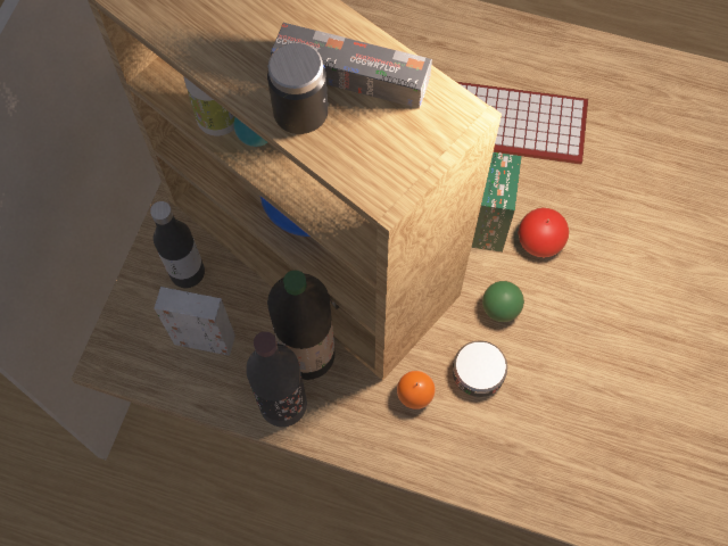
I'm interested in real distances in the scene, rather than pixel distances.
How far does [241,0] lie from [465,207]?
0.382m

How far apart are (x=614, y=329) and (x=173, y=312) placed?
709 mm

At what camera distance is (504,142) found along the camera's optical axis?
1.737 m

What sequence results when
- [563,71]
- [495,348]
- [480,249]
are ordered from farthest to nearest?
1. [563,71]
2. [480,249]
3. [495,348]

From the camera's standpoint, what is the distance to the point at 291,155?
1.113 m

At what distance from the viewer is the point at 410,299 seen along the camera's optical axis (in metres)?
1.367

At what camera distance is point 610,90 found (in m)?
1.797

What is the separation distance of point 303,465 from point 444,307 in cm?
84.9

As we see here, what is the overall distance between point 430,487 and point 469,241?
1.272 ft

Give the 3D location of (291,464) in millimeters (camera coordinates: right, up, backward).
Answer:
(-169, -447, -2302)

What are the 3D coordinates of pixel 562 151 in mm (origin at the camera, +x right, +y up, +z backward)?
(345, 211, -1729)

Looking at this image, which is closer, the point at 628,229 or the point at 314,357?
the point at 314,357

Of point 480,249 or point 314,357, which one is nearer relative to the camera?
point 314,357

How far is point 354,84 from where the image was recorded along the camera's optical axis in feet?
3.701

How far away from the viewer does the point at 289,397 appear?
1426 mm

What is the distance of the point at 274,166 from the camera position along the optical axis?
1310 mm

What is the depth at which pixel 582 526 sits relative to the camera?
1.496 metres
